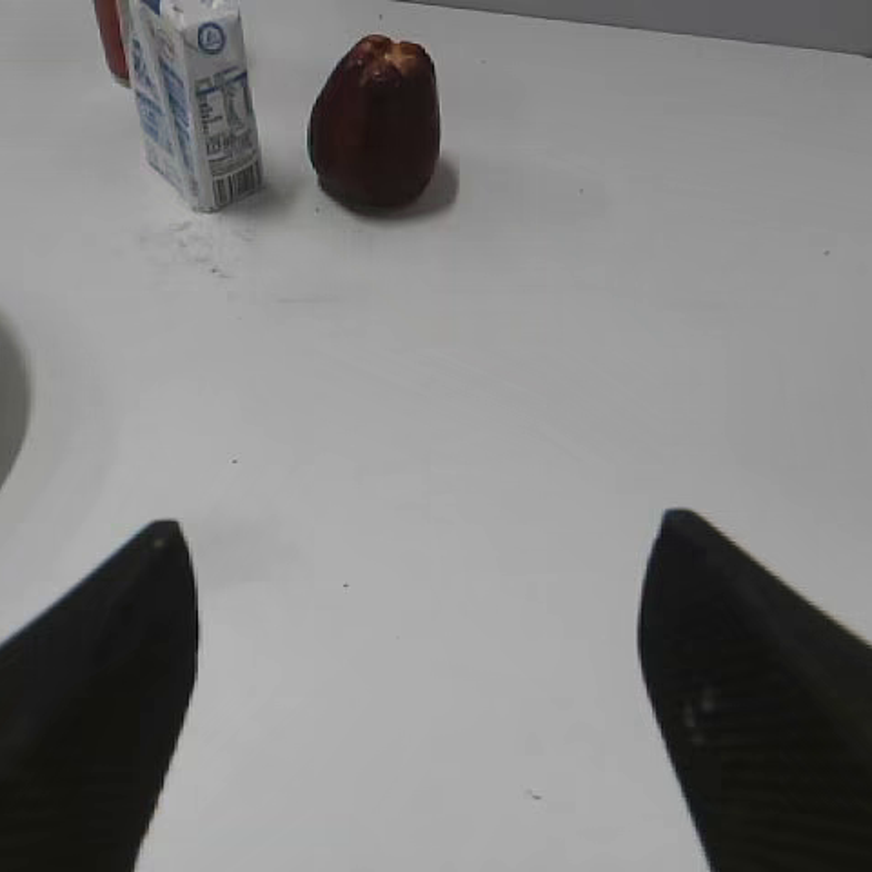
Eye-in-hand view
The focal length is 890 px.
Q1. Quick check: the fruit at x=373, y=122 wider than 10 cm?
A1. No

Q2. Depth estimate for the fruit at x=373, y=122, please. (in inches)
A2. Approx. 18.1 in

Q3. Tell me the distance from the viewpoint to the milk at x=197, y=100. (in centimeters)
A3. Approx. 45.0 cm

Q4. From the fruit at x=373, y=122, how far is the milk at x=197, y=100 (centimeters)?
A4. Approx. 8.8 cm

